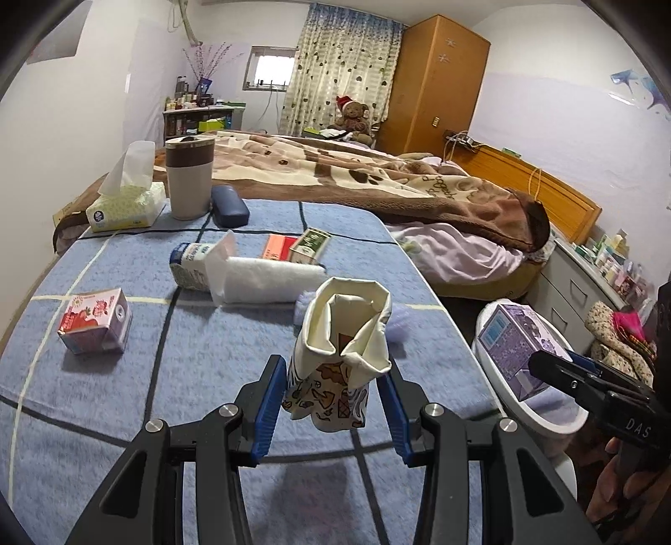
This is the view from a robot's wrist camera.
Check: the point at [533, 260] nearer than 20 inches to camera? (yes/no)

no

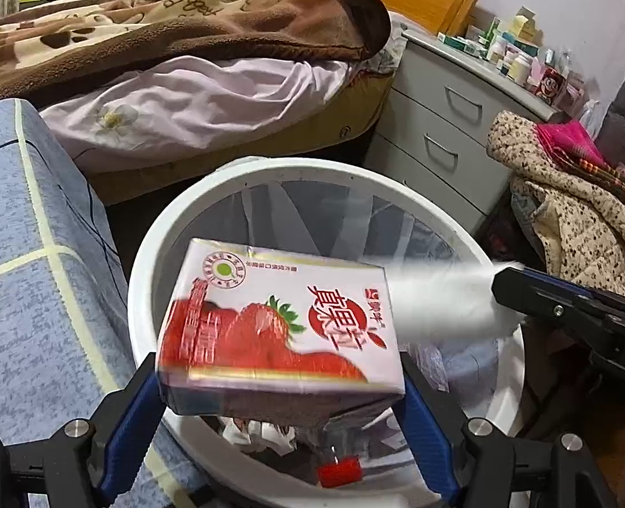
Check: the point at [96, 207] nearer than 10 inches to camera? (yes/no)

no

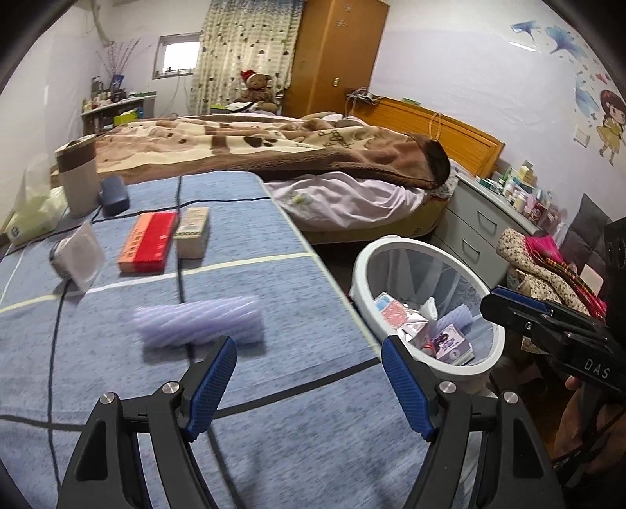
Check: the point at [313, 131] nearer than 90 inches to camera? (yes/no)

yes

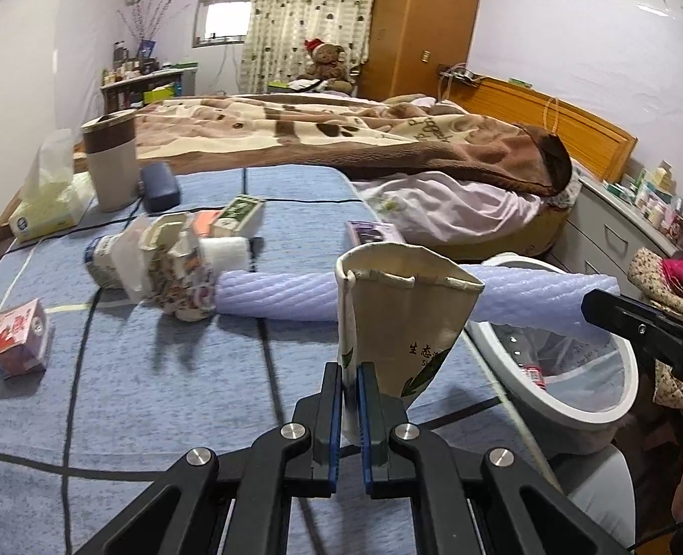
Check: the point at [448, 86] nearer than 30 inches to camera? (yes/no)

no

